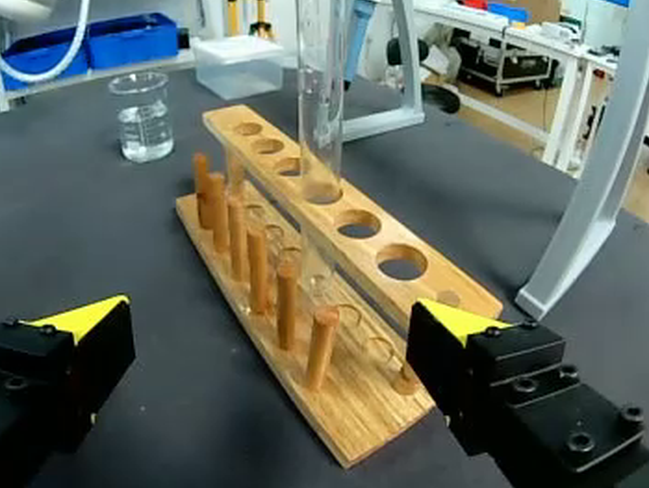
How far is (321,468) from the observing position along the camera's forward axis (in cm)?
17.0

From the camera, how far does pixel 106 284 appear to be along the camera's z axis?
246mm

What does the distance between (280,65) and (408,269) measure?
40.3 cm

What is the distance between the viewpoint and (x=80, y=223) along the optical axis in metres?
0.293

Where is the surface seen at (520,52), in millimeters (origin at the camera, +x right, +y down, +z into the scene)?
(1734, -1508, 2751)

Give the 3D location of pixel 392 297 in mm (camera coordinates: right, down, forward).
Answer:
(26, 21, 148)

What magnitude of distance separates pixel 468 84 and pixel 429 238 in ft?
10.904

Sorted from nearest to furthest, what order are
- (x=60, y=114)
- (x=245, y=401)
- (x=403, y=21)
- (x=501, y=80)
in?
(x=245, y=401) → (x=403, y=21) → (x=60, y=114) → (x=501, y=80)

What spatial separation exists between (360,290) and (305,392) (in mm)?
95

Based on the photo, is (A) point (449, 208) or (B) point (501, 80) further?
(B) point (501, 80)

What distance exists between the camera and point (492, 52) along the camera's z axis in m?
2.716

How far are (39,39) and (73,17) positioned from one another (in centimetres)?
24.9

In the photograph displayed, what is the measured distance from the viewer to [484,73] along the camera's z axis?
2888 mm

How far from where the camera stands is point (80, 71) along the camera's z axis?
1.315 meters

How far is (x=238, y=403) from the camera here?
0.640ft

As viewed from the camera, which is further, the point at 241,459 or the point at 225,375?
the point at 225,375

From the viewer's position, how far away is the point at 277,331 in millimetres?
219

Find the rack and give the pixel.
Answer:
[366,416]
